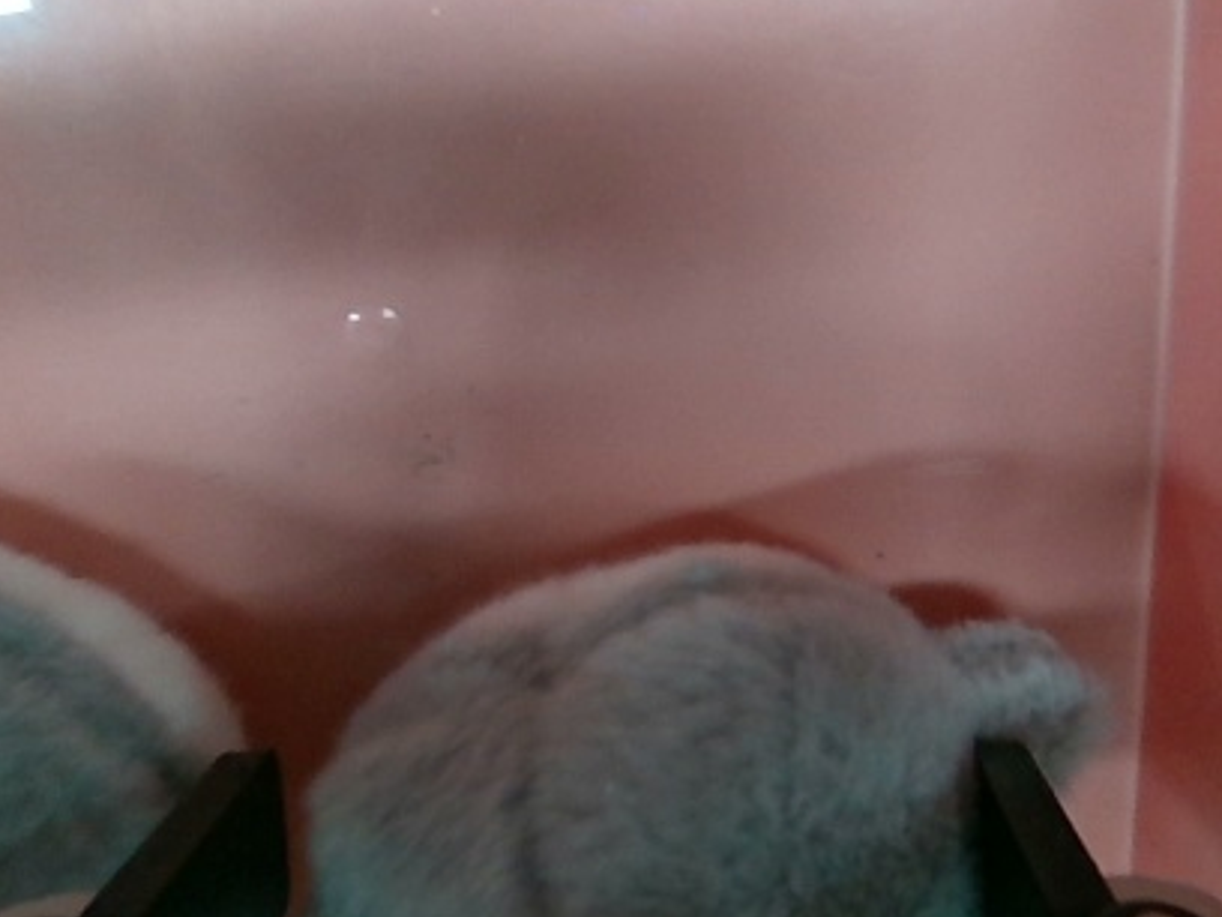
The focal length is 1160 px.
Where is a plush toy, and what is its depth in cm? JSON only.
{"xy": [651, 819], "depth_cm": 13.1}
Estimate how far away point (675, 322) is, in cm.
16.1
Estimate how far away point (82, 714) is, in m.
0.147
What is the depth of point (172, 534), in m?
0.173
